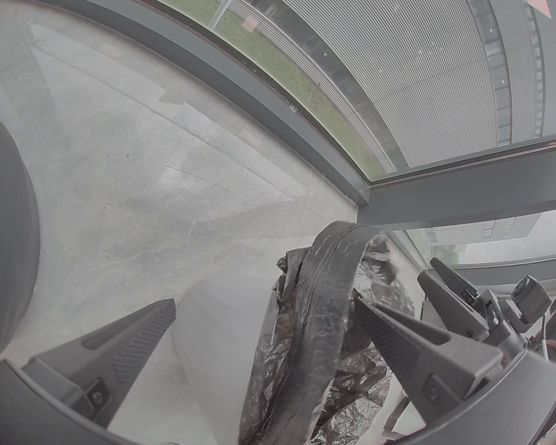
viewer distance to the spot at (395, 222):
52.6 cm.
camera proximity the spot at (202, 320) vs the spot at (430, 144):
The spot at (202, 320).
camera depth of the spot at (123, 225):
21.6 cm.
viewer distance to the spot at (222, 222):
32.0 cm.
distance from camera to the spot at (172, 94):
26.4 cm.
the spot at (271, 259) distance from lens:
38.4 cm.
